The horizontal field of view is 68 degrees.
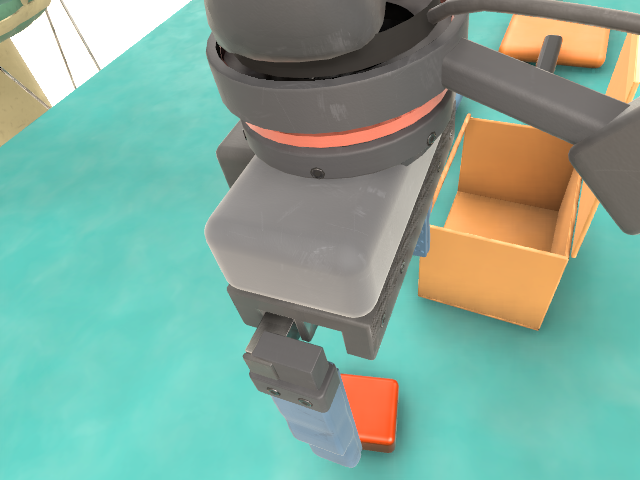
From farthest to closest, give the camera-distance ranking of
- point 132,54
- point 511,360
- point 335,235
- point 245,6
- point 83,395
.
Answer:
point 132,54 → point 83,395 → point 511,360 → point 335,235 → point 245,6

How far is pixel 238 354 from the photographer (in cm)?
40.4

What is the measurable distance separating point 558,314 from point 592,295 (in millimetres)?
36

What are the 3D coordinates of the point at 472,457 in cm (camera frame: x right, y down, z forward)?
(10.5, 15.0, 32.9)

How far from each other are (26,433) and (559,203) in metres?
0.503

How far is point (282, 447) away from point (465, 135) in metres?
0.310

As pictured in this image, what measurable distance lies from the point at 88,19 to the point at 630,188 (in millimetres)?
3520

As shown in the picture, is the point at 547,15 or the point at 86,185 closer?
the point at 547,15

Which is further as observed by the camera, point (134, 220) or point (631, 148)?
point (134, 220)

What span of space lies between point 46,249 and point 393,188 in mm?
504

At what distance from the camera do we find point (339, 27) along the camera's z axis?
0.095 metres

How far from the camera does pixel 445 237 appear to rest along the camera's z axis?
0.350 metres

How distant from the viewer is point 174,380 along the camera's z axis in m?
0.396

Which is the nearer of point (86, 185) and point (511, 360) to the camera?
point (511, 360)

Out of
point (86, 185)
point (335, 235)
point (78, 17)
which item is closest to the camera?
point (335, 235)

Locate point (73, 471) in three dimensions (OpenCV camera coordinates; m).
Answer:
(-0.184, 0.173, 0.357)

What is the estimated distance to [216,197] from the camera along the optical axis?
540 mm

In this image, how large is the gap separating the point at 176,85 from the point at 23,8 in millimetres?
420

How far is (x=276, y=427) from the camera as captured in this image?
0.359 m

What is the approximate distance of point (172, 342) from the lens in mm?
420

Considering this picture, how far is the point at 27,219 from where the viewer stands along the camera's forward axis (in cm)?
55.6

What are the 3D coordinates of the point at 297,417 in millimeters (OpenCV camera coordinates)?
(-8, 61, 164)

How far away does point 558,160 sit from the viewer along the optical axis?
1.378 ft
